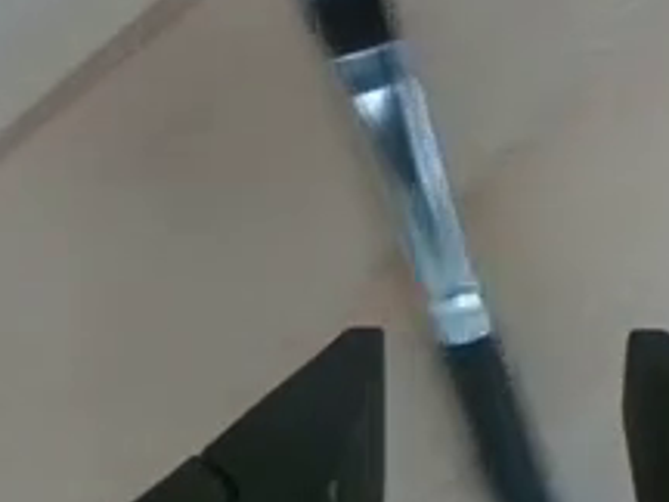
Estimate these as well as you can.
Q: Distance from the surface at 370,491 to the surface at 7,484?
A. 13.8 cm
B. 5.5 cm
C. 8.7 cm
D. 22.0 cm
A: B
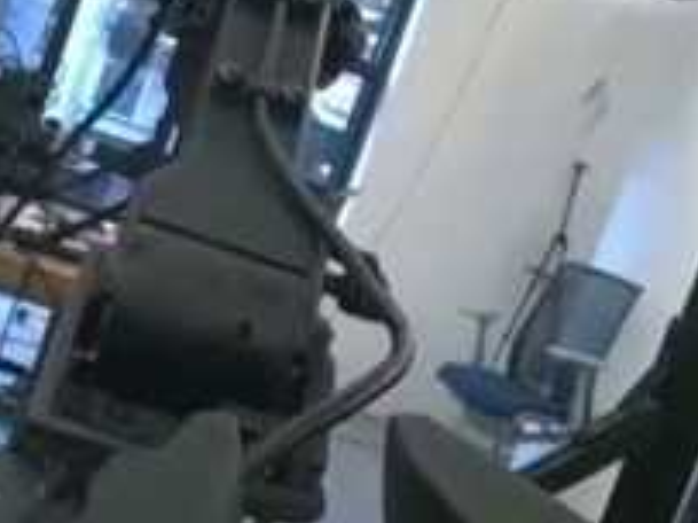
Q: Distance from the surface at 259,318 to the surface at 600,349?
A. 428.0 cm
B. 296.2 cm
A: A
